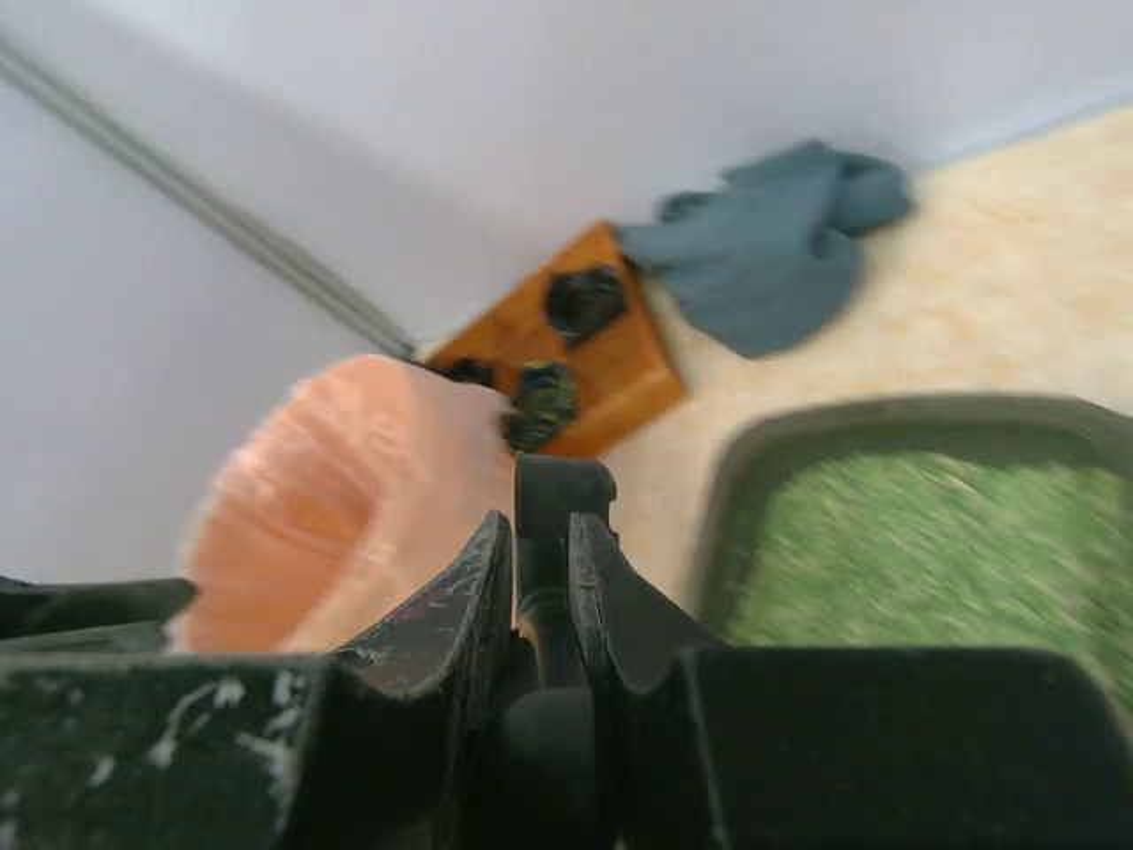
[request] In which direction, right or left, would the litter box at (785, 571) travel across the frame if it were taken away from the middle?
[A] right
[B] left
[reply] A
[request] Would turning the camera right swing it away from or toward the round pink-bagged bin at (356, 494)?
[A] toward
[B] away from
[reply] B
